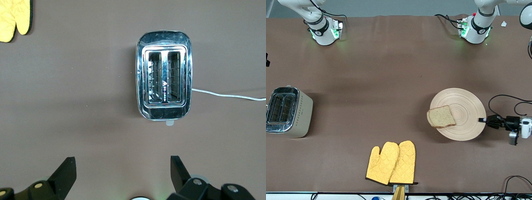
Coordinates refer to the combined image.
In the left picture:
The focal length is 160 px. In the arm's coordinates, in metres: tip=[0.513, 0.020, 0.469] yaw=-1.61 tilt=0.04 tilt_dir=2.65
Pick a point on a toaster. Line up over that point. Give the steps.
Toaster: at (164, 85)
Where the gripper would land: (132, 97)
Offset right in the image ≈ 0.095 m
Offset up in the image ≈ 0.057 m
Image right, in the arm's axes = (cos(yaw), sin(yaw)) = (cos(-1.61), sin(-1.61)) = (-0.039, -0.999)
Image up, in the arm's axes = (-sin(yaw), cos(yaw)) = (0.999, -0.039)
Move = offset right · image right + offset up · image up = 0.095 · (-0.039, -0.999) + 0.057 · (0.999, -0.039) = (0.053, -0.097) m
New position = tip + move = (0.513, 0.020) + (0.053, -0.097) = (0.566, -0.077) m
Length of the move = √(0.053² + (-0.097)²) = 0.111 m
Lined up before the move (within 0.02 m)? 0.111 ≥ 0.02, so no
